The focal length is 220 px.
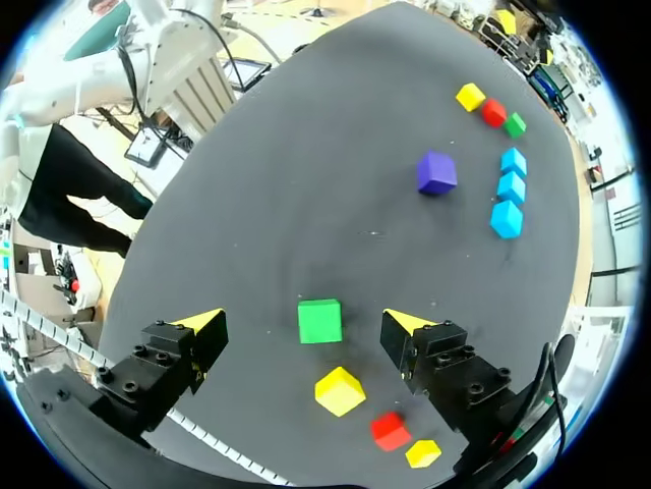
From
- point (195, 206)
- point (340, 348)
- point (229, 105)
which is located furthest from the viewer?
point (229, 105)

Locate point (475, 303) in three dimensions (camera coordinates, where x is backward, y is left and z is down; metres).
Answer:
(-0.175, -0.178, 0.071)

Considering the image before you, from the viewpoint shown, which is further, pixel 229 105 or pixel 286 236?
pixel 229 105

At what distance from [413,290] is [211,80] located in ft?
1.972

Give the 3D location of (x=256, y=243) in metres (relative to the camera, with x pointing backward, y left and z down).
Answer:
(-0.189, 0.049, 0.006)

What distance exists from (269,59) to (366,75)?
1.045 meters

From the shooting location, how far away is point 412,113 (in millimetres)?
207

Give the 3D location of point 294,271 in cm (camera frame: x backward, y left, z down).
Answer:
(-18.5, 1.5, 3.0)

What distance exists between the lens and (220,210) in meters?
0.195

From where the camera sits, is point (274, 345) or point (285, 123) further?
point (285, 123)

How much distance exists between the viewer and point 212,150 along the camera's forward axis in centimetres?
20.5

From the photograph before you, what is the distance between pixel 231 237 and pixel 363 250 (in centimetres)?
12.1

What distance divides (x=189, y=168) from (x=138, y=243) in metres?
0.108

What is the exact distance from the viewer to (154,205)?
0.199 metres

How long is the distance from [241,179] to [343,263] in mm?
125

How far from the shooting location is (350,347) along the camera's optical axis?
0.174 metres

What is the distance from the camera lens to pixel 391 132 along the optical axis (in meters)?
0.203

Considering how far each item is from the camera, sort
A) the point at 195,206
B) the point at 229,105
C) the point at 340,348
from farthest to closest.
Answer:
1. the point at 229,105
2. the point at 195,206
3. the point at 340,348

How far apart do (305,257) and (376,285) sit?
0.224ft

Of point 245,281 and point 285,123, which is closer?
point 245,281

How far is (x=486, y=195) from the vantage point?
0.627ft

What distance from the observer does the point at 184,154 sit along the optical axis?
70.2 centimetres

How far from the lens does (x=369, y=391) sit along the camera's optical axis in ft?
0.545
